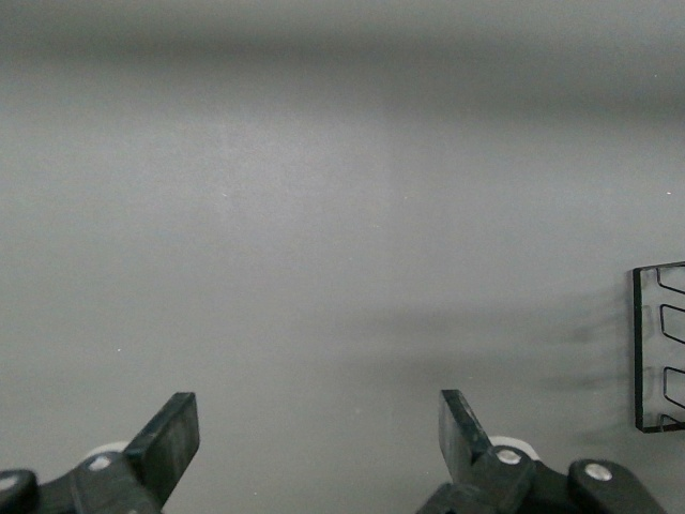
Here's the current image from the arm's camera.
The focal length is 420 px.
Give the 3D distance separating the point at (298, 19) and the point at (512, 110).
The distance of the point at (298, 19) from the point at (512, 110) is about 0.293 meters.
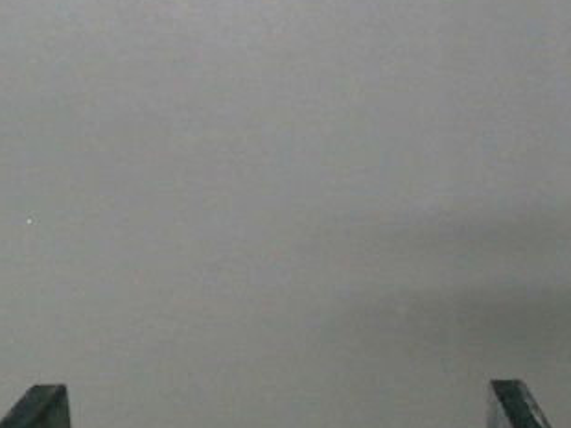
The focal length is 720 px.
Give the 3D distance separating the point at (116, 349) and the point at (279, 117).
The distance of the point at (116, 349) from the point at (279, 117) is about 0.248 meters.
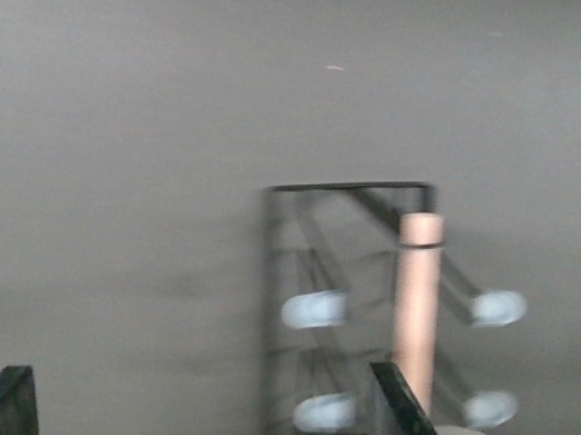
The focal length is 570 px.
Give the 3D distance separating the point at (69, 161) and the point at (221, 51).
The distance of the point at (69, 161) from the point at (221, 51) is about 0.150 meters.
